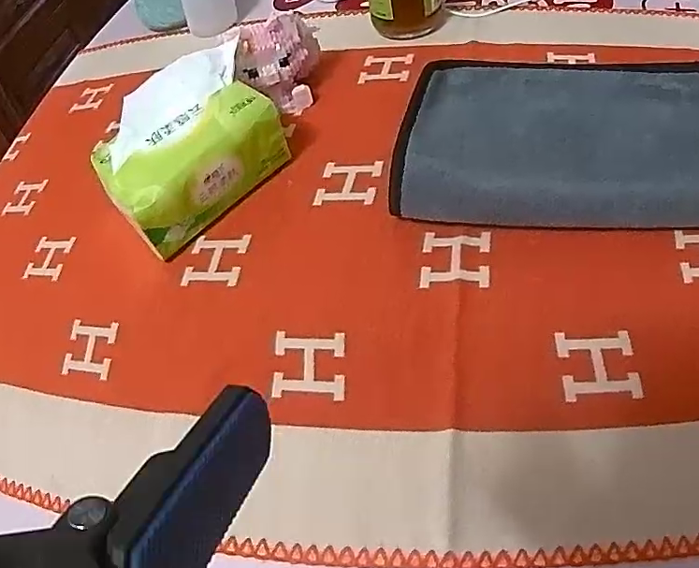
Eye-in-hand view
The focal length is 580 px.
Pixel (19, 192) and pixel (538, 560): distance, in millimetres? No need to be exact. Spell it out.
five hundred sixty millimetres
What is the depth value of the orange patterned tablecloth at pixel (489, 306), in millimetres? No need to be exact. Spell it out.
three hundred forty-eight millimetres
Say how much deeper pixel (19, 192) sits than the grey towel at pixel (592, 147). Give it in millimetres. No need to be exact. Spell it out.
one hundred thirty-eight millimetres
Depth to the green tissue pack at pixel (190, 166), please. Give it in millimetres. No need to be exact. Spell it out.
three hundred ninety-two millimetres
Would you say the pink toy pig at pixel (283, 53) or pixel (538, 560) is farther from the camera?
the pink toy pig at pixel (283, 53)
